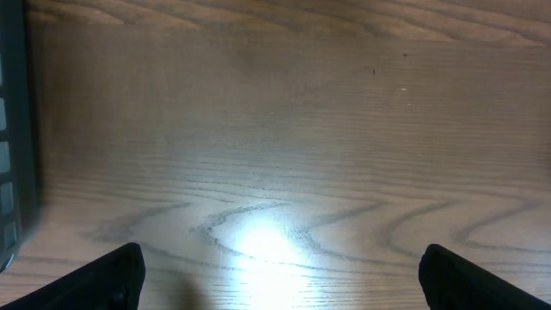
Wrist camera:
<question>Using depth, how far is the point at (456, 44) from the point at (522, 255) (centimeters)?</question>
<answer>27.3 centimeters</answer>
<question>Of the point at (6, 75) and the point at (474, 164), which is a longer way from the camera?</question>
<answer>the point at (474, 164)</answer>
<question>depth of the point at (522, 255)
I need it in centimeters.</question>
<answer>35.0 centimeters</answer>
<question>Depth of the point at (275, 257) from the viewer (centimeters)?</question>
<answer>33.4 centimeters</answer>
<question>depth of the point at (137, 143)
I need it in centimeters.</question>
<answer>30.8 centimeters</answer>
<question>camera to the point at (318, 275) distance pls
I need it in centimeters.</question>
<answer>34.0 centimeters</answer>
